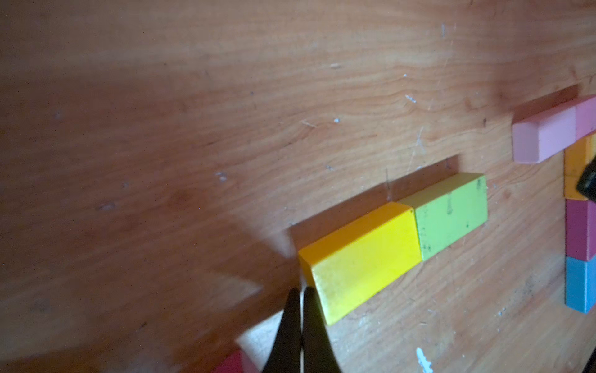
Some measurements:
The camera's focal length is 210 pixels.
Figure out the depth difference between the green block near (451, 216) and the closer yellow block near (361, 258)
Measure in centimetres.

2.2

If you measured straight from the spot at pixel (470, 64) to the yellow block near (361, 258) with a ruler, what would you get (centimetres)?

13.2

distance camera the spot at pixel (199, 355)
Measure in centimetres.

8.0

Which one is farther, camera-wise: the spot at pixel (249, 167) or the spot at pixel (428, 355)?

spot at pixel (428, 355)

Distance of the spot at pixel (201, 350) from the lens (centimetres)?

8.1

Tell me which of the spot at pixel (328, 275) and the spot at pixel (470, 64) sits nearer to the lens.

spot at pixel (328, 275)

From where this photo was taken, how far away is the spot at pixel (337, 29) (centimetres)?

9.2

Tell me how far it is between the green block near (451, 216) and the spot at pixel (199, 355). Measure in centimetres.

13.3

